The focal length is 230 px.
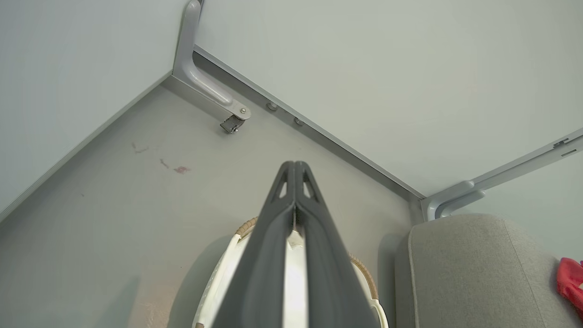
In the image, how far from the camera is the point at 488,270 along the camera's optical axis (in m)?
0.437

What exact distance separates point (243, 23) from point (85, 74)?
1.217ft

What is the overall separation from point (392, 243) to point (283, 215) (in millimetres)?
778

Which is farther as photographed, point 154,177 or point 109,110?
point 154,177

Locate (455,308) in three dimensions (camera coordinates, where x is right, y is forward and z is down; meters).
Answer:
(0.319, 0.445, 0.281)

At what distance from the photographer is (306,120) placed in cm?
71.1

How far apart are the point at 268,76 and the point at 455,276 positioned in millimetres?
642

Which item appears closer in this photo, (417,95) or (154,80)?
(154,80)

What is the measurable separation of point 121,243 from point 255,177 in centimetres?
30.9

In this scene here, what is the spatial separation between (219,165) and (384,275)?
0.552 m

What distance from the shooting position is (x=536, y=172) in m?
0.673

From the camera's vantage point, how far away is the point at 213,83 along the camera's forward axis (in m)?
0.551

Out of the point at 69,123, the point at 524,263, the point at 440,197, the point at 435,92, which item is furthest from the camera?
the point at 440,197

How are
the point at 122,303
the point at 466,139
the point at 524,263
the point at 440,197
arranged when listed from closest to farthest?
the point at 122,303, the point at 524,263, the point at 466,139, the point at 440,197

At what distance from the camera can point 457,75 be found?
526 millimetres

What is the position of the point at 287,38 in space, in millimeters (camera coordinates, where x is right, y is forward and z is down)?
(-10, 543, -305)

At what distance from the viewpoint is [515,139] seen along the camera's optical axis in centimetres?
61.1

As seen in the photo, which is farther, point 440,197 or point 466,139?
point 440,197

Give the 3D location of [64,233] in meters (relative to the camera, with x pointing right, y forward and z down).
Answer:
(-0.367, 0.352, 0.113)

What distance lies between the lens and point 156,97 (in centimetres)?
55.9

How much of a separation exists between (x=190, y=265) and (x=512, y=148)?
871mm

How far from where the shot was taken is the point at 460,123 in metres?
0.612

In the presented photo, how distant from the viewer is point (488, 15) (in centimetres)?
42.9
